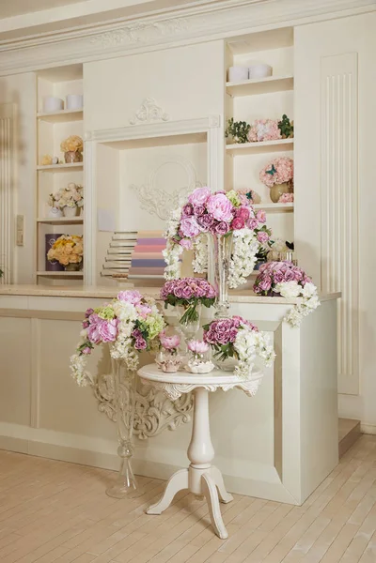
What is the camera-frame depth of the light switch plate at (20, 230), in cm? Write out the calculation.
Opposite edges: (20, 214), (19, 246)
Physical span across the view: about 30.1 cm
Span in pixels = sqrt((20 - 19)^2 + (246 - 214)^2) = 32 px
Focal length: about 630 px
Depth = focal length * physical span / span in pixels = 630 * 30.1 / 32 = 592.6 cm
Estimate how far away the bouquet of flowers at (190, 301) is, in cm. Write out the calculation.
Opposite edges: (160, 297), (216, 297)
Physical span across the view: about 23.9 cm
Span in pixels = 216 - 160 = 56 px
Depth = focal length * physical span / span in pixels = 630 * 23.9 / 56 = 268.9 cm
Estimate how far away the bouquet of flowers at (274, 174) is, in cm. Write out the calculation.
Opposite edges: (260, 173), (293, 173)
Physical span across the view: about 25.8 cm
Span in pixels = 293 - 260 = 33 px
Depth = focal length * physical span / span in pixels = 630 * 25.8 / 33 = 492.5 cm
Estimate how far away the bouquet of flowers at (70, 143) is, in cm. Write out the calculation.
Opposite edges: (60, 143), (83, 143)
Physical span across the view: about 20.5 cm
Span in pixels = 83 - 60 = 23 px
Depth = focal length * physical span / span in pixels = 630 * 20.5 / 23 = 561.5 cm
